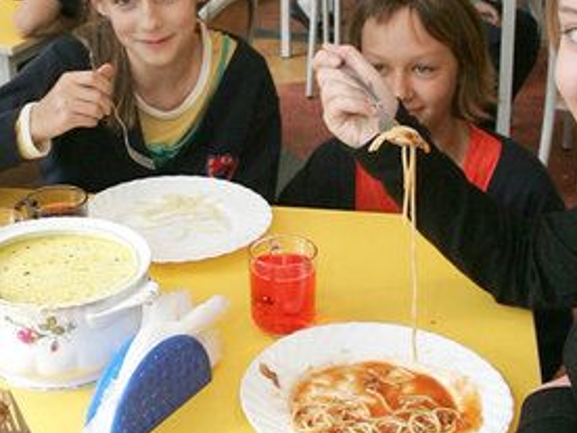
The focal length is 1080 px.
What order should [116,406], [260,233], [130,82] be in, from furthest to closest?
[130,82] → [260,233] → [116,406]

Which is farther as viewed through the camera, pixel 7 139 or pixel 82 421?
pixel 7 139

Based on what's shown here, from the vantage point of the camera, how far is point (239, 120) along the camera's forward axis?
7.13 feet

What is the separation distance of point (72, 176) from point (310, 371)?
0.91m

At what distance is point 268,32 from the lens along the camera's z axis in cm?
561

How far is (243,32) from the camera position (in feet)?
9.51

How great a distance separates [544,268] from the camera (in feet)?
5.10

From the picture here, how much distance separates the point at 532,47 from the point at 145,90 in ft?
6.51

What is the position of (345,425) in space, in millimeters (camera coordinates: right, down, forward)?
(62, 231, 1235)

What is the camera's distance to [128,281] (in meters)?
1.27

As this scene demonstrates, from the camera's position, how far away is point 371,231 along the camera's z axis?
1728 millimetres

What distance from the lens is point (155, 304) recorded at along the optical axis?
129 centimetres

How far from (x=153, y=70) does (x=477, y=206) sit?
0.82m

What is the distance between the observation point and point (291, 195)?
7.02 ft

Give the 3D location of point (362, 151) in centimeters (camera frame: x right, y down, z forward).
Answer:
(11, -9, 157)

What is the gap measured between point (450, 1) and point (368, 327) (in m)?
1.00

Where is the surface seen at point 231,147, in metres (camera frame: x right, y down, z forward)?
(-0.12, -0.14, 2.17)

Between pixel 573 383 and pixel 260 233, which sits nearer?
pixel 573 383

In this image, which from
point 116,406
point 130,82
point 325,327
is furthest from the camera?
point 130,82

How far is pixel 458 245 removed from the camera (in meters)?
1.54

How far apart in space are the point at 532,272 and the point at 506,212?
119mm

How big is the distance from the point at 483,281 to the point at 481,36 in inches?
34.1

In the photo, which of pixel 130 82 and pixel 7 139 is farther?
pixel 130 82
